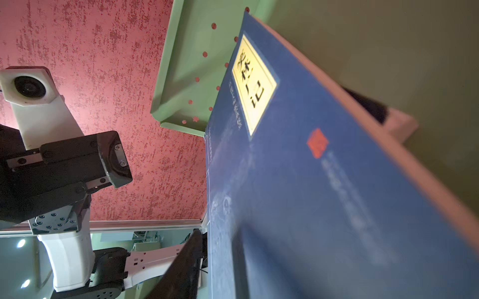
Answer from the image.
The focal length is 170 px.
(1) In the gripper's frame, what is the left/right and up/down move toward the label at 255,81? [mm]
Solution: right by 11 millimetres, up by 75 millimetres
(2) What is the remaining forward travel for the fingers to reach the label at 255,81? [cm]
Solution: 5 centimetres
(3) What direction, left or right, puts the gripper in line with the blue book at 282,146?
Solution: right
